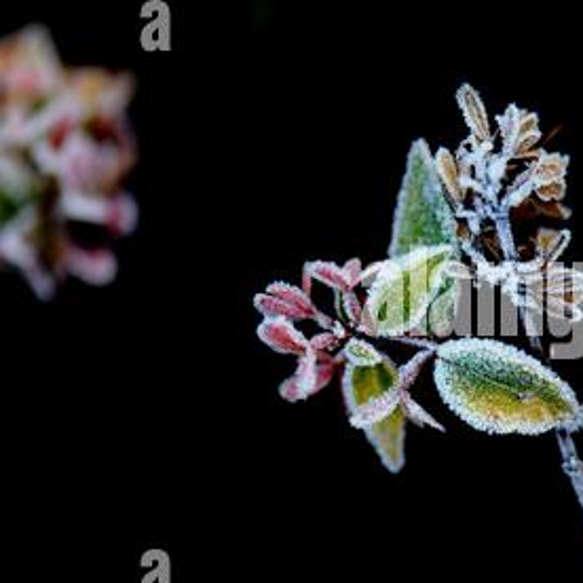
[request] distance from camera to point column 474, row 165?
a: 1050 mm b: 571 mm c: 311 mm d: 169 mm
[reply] c
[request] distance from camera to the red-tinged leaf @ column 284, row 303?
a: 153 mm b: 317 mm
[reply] b
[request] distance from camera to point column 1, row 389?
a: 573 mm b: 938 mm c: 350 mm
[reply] c
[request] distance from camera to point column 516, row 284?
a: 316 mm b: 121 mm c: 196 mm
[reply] a
